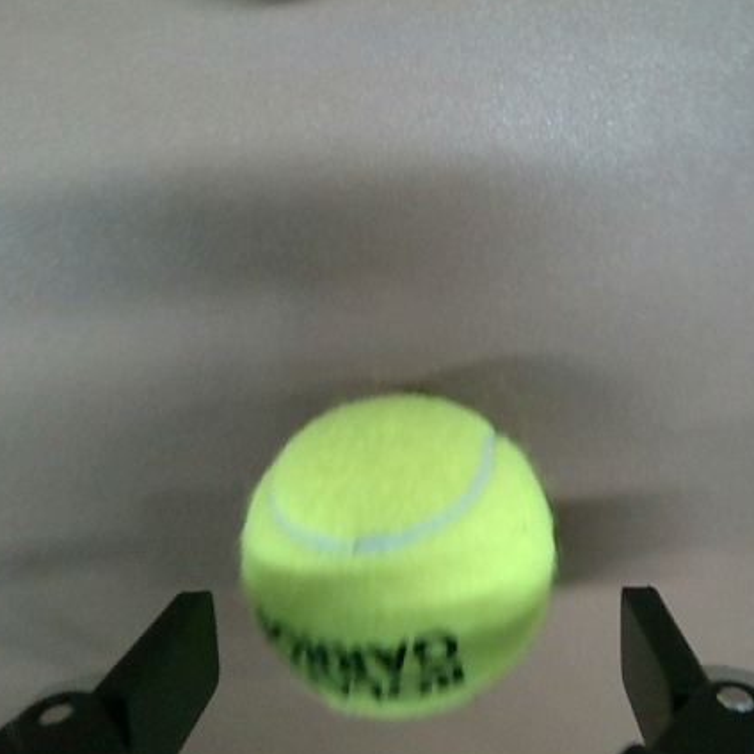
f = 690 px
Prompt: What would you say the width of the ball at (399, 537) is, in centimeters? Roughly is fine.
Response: About 6 cm, judging by the image.

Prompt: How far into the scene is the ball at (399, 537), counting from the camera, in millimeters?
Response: That's 126 mm.

